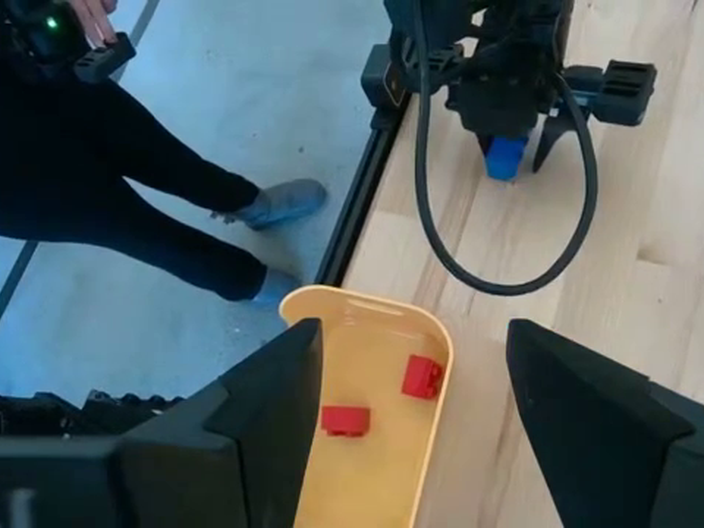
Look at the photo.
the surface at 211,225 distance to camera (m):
1.52
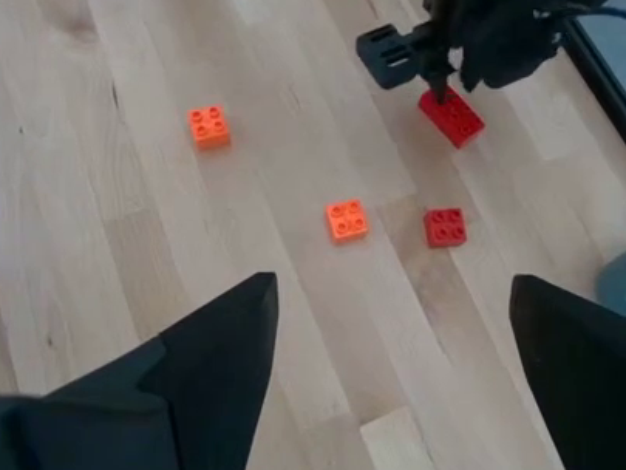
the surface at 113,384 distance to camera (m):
0.06
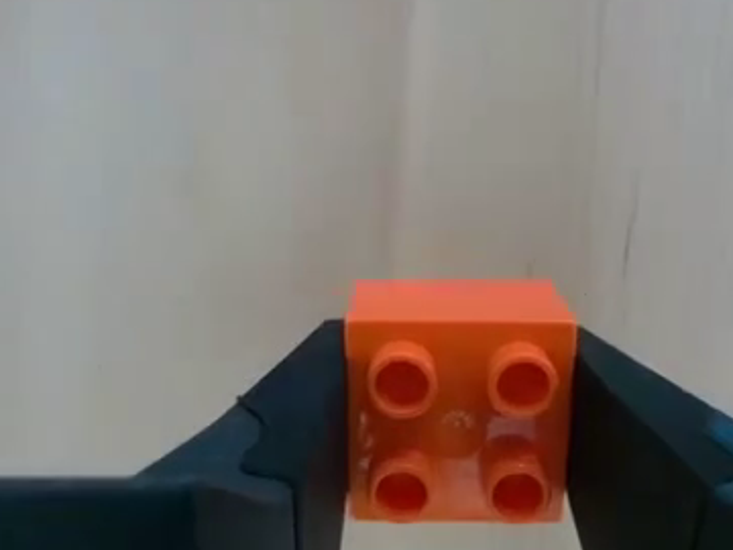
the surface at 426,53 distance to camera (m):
0.16
